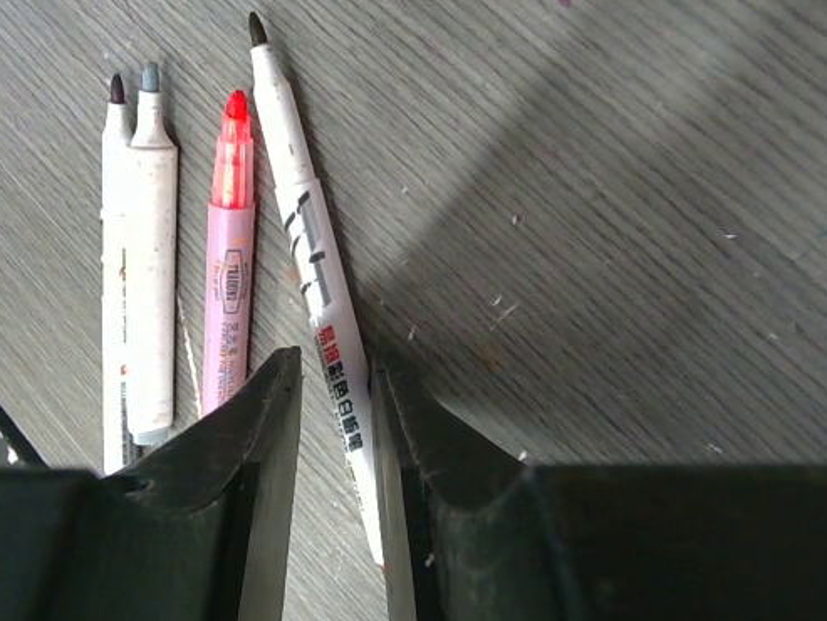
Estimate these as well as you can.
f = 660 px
**Approach-axis distance from fingertips to the red pen cap at 232,178, please. Round it.**
0.03 metres

**Approach-axis distance from fingertips to the white marker at 304,210, please. Round it.**
0.02 metres

**left/right distance from the fingertips to the red pen cap at 232,178
Round it.**
left: 0.02 metres

